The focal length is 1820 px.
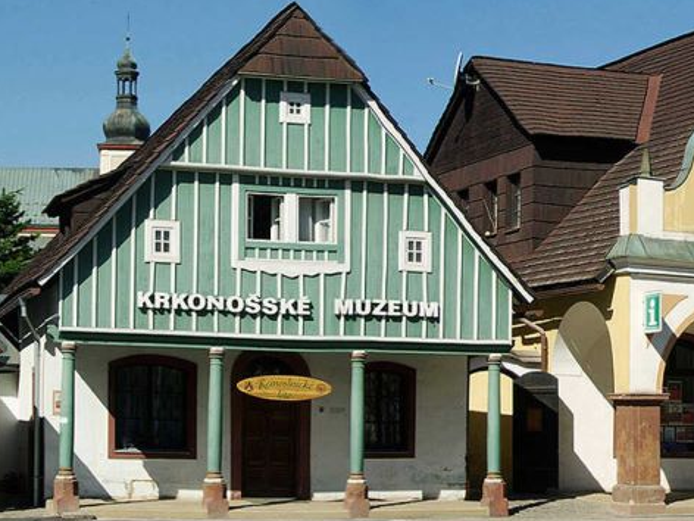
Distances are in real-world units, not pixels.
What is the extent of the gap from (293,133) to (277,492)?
6601 millimetres

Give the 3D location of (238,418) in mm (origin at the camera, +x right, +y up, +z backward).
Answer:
(-1905, -2784, -32053)

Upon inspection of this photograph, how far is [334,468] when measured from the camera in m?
32.7

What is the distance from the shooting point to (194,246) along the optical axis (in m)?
30.0

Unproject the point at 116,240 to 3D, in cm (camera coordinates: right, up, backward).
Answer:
(-375, 32, -2951)

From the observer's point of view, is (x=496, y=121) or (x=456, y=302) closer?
(x=456, y=302)

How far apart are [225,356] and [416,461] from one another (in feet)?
13.4

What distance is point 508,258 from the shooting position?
3769 centimetres

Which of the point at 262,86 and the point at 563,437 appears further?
the point at 563,437

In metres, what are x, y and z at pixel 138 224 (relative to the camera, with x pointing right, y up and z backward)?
(-3.41, 0.59, -29.70)

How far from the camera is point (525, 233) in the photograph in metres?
36.7

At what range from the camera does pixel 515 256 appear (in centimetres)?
3719

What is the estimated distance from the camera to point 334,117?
101 feet

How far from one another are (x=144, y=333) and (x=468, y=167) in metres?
12.5

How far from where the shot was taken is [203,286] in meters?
30.0

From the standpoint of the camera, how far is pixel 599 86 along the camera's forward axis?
38.3m

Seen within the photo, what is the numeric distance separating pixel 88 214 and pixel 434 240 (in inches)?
280

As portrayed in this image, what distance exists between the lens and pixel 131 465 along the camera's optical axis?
31.4 meters

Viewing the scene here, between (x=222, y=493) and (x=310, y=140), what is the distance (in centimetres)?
610

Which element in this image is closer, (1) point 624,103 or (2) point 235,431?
(2) point 235,431

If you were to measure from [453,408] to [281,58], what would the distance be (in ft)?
24.7
